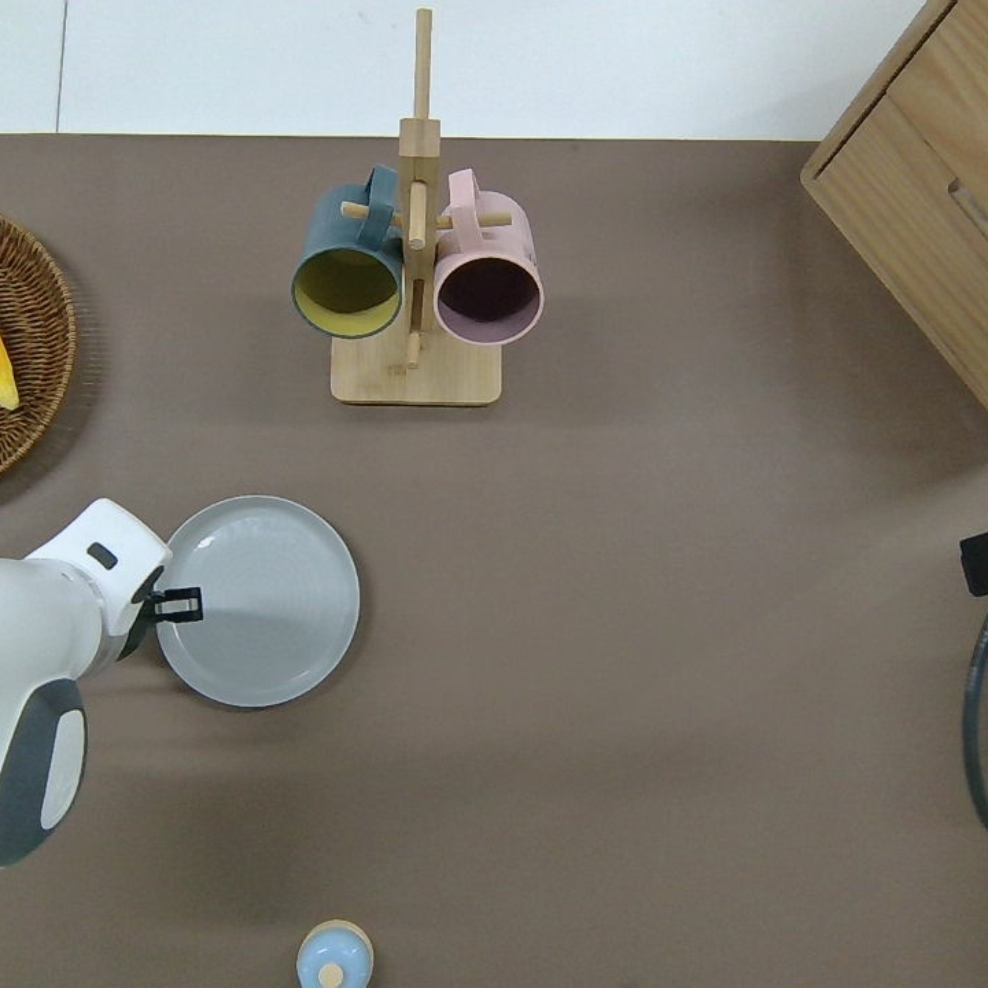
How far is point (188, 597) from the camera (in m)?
0.759
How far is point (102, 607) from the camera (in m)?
0.627
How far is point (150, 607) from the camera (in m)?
0.726
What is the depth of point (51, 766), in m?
0.549
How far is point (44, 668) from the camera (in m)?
0.557
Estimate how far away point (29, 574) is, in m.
0.563
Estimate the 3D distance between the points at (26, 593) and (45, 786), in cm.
11.2
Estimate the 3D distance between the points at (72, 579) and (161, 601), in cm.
13.7
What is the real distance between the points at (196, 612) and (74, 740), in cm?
19.5
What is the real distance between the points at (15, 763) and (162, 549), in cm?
17.2
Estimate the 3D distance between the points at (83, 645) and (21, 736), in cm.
8.4
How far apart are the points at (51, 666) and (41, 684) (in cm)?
1.5
